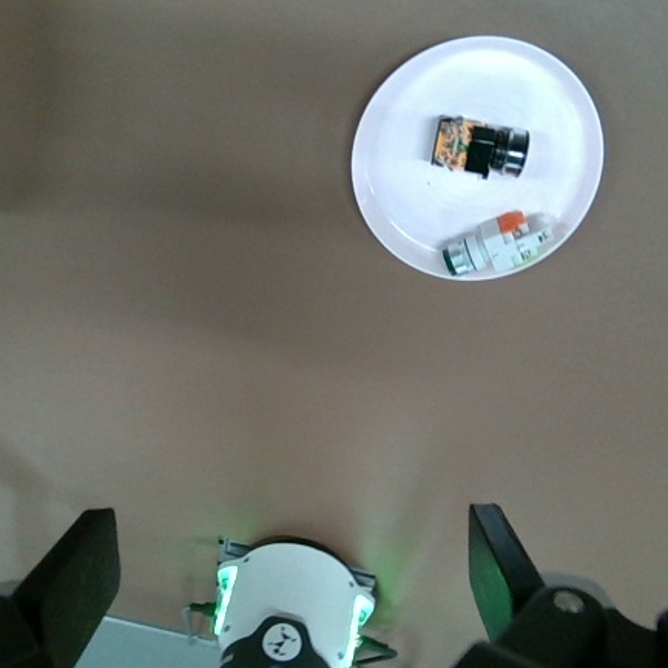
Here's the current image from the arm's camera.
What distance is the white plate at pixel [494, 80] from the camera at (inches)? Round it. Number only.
17
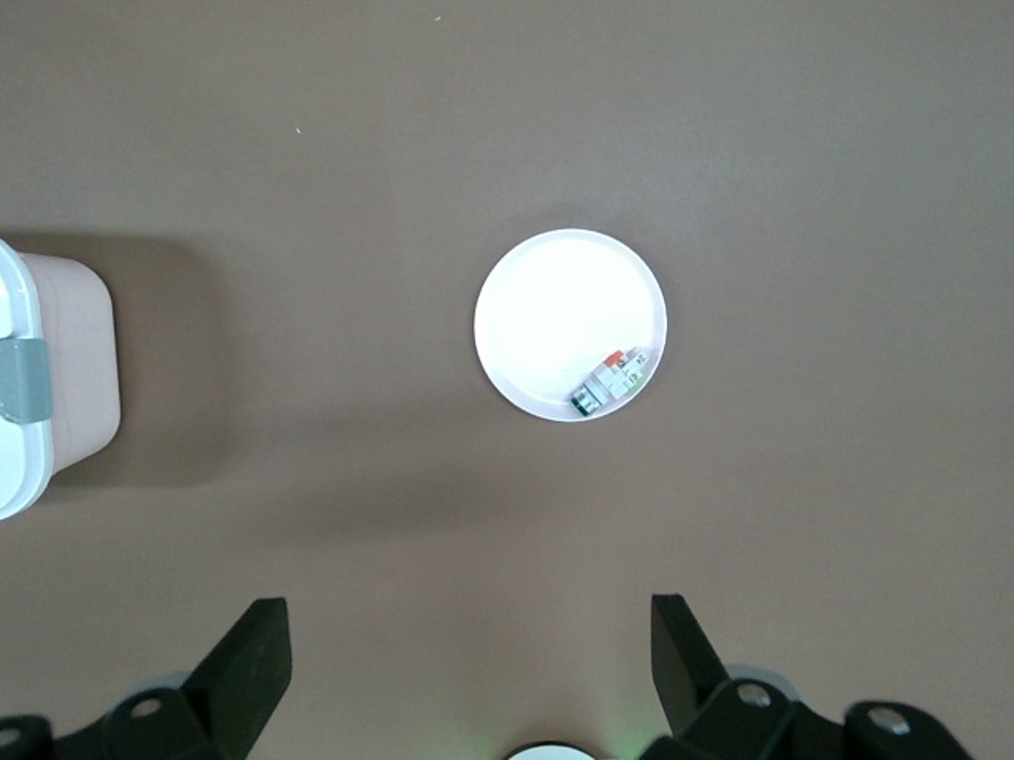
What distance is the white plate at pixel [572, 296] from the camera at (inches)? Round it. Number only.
24
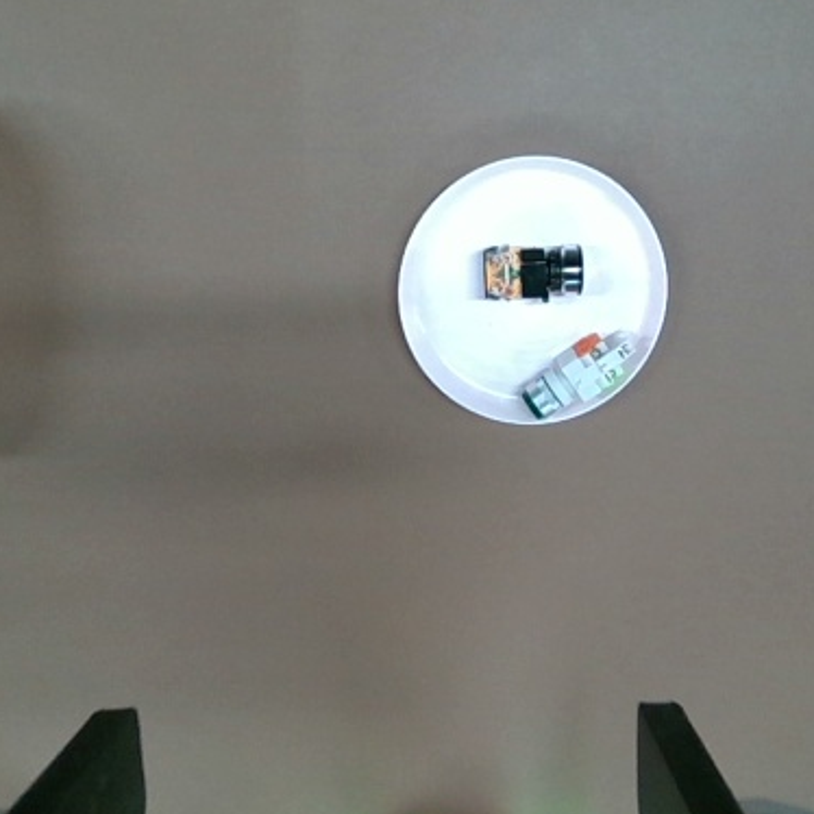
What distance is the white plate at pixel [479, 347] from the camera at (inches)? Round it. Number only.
24
